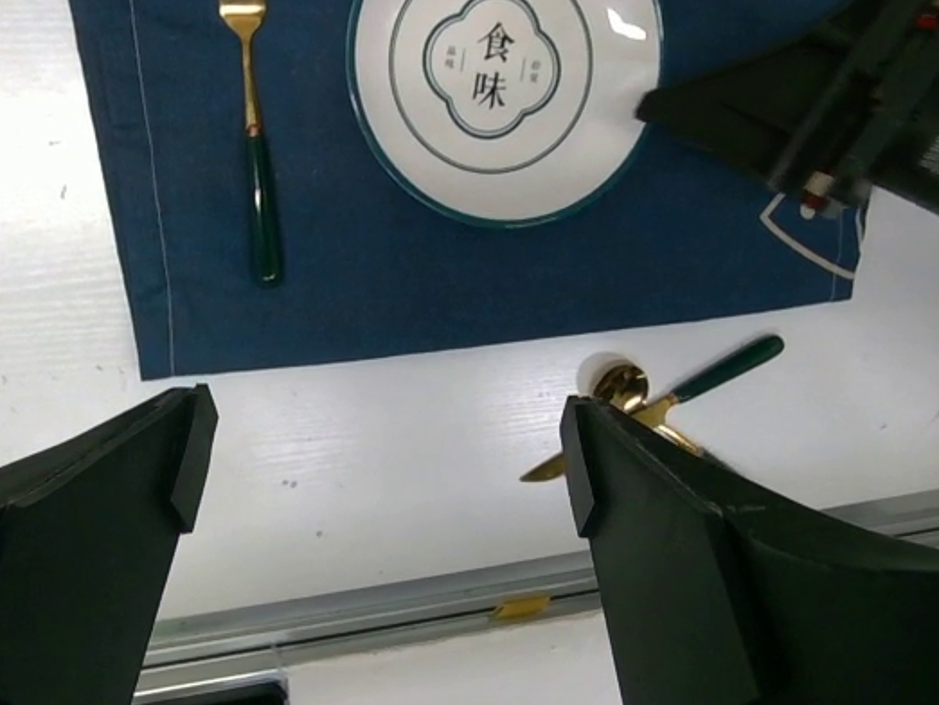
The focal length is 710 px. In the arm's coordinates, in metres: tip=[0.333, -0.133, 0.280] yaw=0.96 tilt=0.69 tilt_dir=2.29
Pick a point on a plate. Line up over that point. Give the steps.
Plate: at (506, 27)
Going straight down, the gripper lands at: (315, 260)
Gap right in the picture ≈ 0.106 m
Gap up in the picture ≈ 0.128 m
Picture right, in the arm's axes = (cos(yaw), sin(yaw)) = (cos(0.96), sin(0.96)) = (0.574, 0.819)
Picture up, in the arm's axes = (-sin(yaw), cos(yaw)) = (-0.819, 0.574)
Move = gap right × picture right + gap up × picture up = 0.106 × (0.574, 0.819) + 0.128 × (-0.819, 0.574) = (-0.044, 0.160) m
New position = tip + move = (0.333, -0.133) + (-0.044, 0.160) = (0.289, 0.027) m
Distance to move = √((-0.044)² + 0.160²) = 0.166 m
Already lined up (within 0.02 m)? 0.166 ≥ 0.02, so no
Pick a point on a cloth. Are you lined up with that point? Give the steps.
Cloth: at (686, 241)
Going straight down, the gripper lands at: (315, 260)
Gap right in the picture ≈ 0.231 m
Gap up in the picture ≈ 0.009 m
Picture right, in the arm's axes = (cos(yaw), sin(yaw)) = (cos(0.96), sin(0.96)) = (0.574, 0.819)
Picture up, in the arm's axes = (-sin(yaw), cos(yaw)) = (-0.819, 0.574)
Move = gap right × picture right + gap up × picture up = 0.231 × (0.574, 0.819) + 0.009 × (-0.819, 0.574) = (0.125, 0.194) m
New position = tip + move = (0.333, -0.133) + (0.125, 0.194) = (0.458, 0.061) m
Distance to move = √(0.125² + 0.194²) = 0.231 m
Lined up (within 0.02 m)? 0.231 ≥ 0.02, so no
